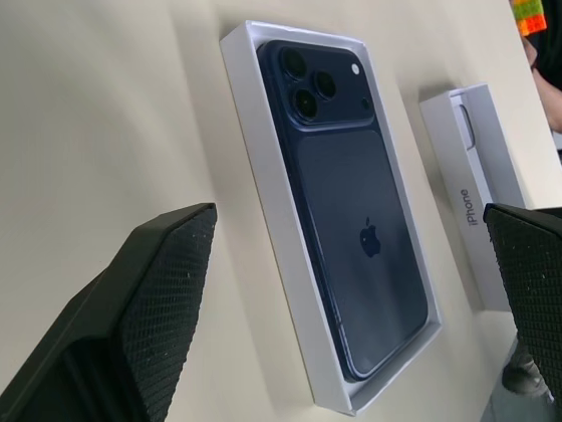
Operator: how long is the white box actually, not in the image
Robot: About 17.2 cm.
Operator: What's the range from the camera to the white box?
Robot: About 17.0 cm.
